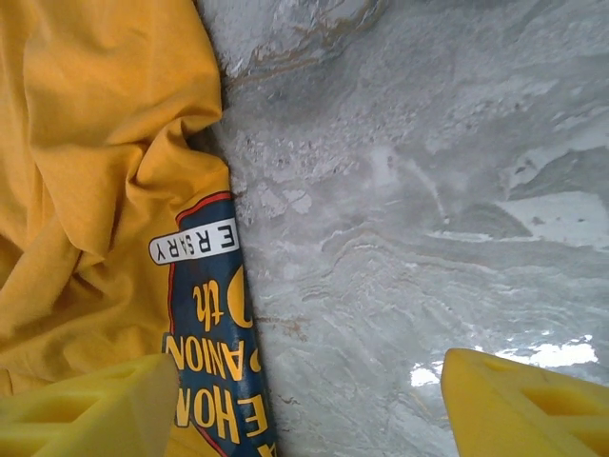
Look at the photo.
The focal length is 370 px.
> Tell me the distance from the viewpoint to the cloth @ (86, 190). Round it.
21 cm
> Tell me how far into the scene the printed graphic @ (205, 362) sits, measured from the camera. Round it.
23 cm
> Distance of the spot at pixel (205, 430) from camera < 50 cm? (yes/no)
Yes
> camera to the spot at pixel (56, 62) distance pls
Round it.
21 cm
